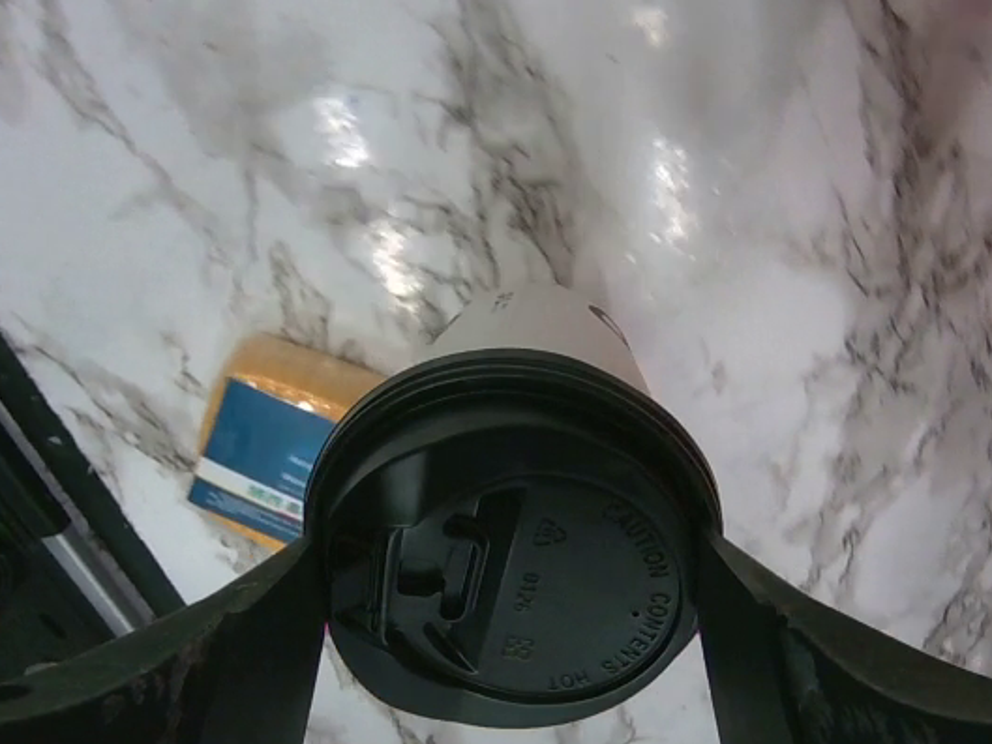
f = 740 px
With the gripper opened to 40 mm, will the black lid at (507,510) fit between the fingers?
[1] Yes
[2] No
[2]
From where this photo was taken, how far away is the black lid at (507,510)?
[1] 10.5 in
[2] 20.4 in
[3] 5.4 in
[3]
